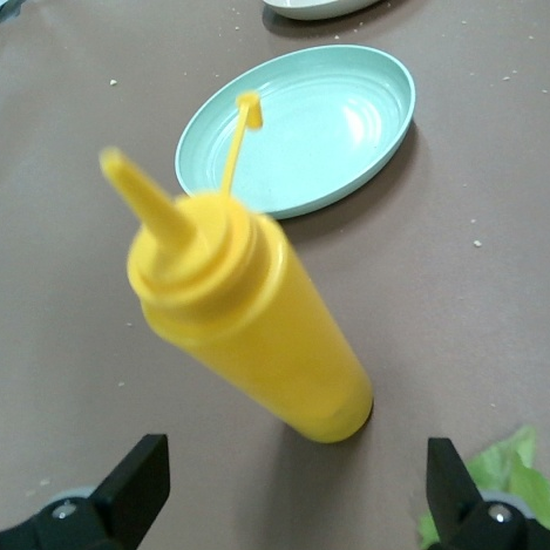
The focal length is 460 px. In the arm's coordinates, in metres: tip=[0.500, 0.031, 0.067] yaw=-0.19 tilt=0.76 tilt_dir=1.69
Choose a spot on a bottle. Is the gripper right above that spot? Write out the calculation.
Bottle: pixel (260, 330)
Going straight down, the gripper lands at: (351, 483)
Gap right in the image ≈ 0.005 m, after correcting for the viewing angle (in raw pixels, the point is left of the landing spot)
Gap up in the image ≈ 0.021 m
Image right, in the arm's axes = (cos(yaw), sin(yaw)) = (cos(-0.19), sin(-0.19)) = (0.982, -0.189)
Image up, in the arm's axes = (-sin(yaw), cos(yaw)) = (0.189, 0.982)
Move = gap right × image right + gap up × image up = 0.005 × (0.982, -0.189) + 0.021 × (0.189, 0.982) = (0.009, 0.020) m
Goal = tip + move = (0.500, 0.031) + (0.009, 0.020) = (0.509, 0.051) m
Distance to move = √(0.009² + 0.020²) = 0.022 m
Lined up (within 0.02 m)? 0.022 ≥ 0.02, so no
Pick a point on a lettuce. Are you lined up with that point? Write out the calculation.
Lettuce: pixel (517, 481)
Going straight down, the gripper lands at: (351, 483)
Gap right in the image ≈ 0.076 m
Gap up in the image ≈ -0.007 m
Image right, in the arm's axes = (cos(yaw), sin(yaw)) = (cos(-0.19), sin(-0.19)) = (0.982, -0.189)
Image up, in the arm's axes = (-sin(yaw), cos(yaw)) = (0.189, 0.982)
Move = gap right × image right + gap up × image up = 0.076 × (0.982, -0.189) + (-0.007) × (0.189, 0.982) = (0.073, -0.021) m
Goal = tip + move = (0.500, 0.031) + (0.073, -0.021) = (0.573, 0.010) m
Distance to move = √(0.073² + (-0.021)²) = 0.076 m
Lined up (within 0.02 m)? 0.076 ≥ 0.02, so no
